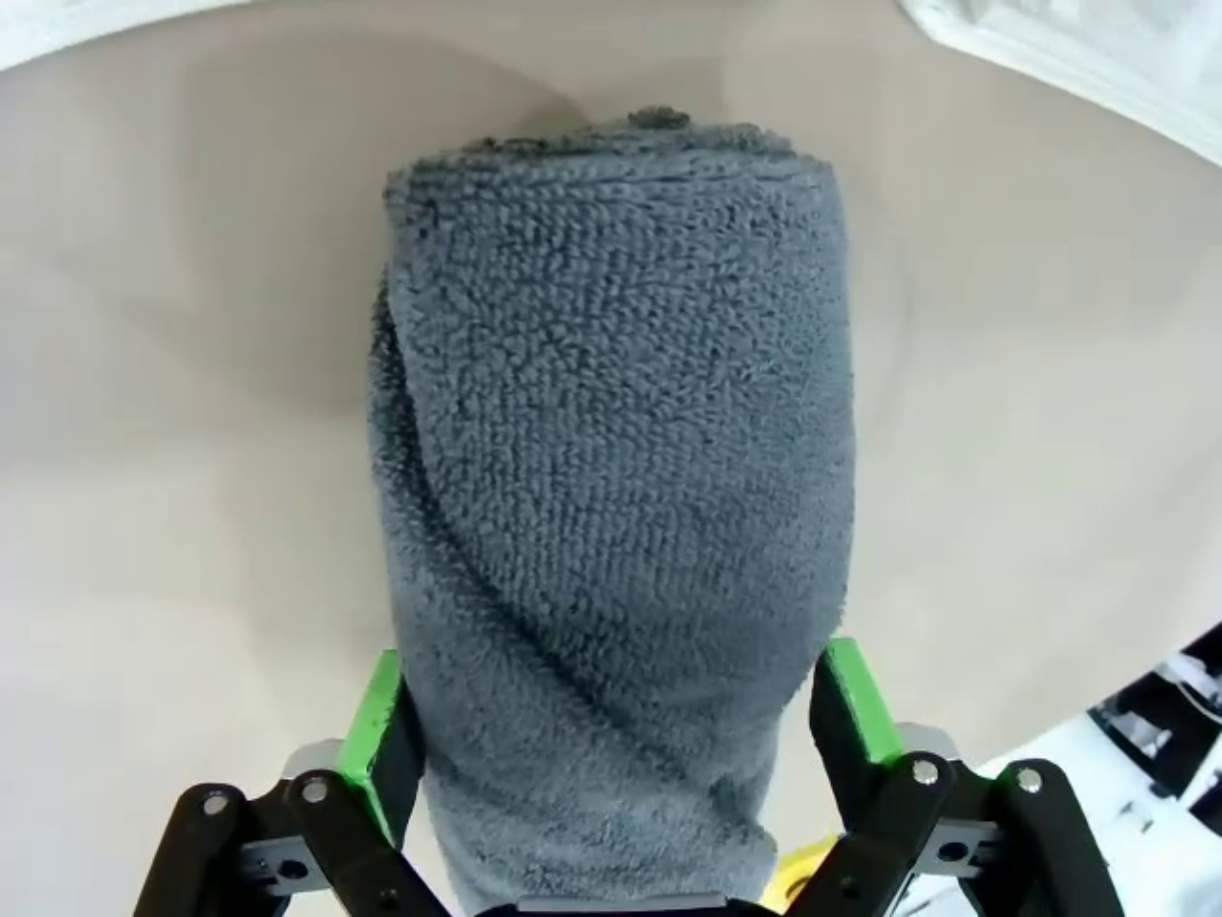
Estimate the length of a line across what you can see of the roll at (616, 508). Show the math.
Physical span ≈ 7.5 cm
Edge pixels: (382, 518), (853, 498)
Apparent span = √((853 - 382)² + (518 - 498)²) = 471 px
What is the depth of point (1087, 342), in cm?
21.8
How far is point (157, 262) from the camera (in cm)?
12.6
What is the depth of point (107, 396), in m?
0.131
